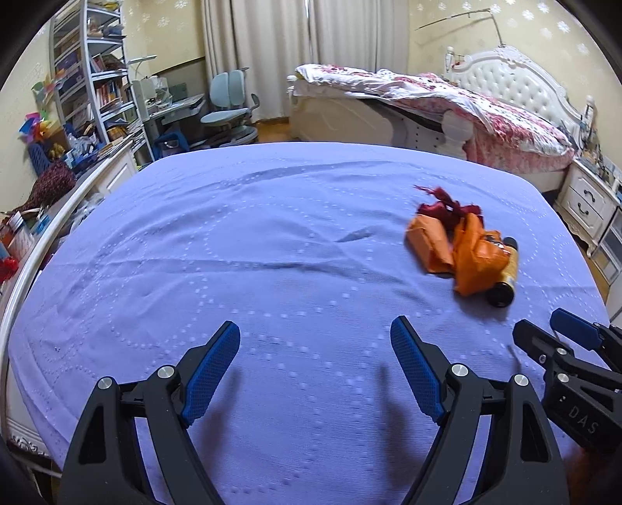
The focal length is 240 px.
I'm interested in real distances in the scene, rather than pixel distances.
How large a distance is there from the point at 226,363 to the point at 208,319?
56mm

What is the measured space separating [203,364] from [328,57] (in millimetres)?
3046

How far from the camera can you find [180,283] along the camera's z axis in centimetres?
16.9

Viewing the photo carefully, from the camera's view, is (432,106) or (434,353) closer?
(434,353)

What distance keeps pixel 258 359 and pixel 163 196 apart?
0.882 feet

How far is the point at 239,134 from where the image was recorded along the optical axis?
201.7 centimetres

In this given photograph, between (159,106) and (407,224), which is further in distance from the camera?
(159,106)

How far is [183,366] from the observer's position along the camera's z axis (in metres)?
0.07

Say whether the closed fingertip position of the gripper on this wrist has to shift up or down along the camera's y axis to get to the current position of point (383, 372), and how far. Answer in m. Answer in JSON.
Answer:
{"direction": "down", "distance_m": 0.027}

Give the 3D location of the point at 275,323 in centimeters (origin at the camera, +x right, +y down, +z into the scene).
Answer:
(-2.3, 3.9, 14.5)

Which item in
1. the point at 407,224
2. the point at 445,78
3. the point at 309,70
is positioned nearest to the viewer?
the point at 407,224

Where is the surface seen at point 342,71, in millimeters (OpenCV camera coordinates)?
(229, -1463, 1395)

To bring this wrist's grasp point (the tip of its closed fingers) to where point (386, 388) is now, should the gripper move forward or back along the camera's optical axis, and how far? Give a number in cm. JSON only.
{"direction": "back", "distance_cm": 1.8}

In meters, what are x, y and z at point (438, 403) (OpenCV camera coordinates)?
(0.041, 0.046, 0.060)

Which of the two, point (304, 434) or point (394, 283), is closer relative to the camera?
point (304, 434)

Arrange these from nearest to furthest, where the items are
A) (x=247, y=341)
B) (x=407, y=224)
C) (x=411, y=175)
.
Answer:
1. (x=247, y=341)
2. (x=407, y=224)
3. (x=411, y=175)

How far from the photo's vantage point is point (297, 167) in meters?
0.29

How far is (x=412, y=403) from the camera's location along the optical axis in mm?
104

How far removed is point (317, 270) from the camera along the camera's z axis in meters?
0.17

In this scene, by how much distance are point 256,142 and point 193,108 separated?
73.2cm

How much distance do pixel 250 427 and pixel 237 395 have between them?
0.79 inches

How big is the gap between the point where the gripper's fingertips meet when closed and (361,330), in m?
0.03

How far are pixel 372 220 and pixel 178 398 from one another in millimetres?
197

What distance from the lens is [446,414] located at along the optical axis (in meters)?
0.06

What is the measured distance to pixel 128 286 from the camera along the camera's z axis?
0.551ft

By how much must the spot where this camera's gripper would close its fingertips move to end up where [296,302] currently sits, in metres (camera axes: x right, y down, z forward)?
(-0.011, -0.008, 0.024)

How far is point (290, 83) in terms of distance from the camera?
1640mm
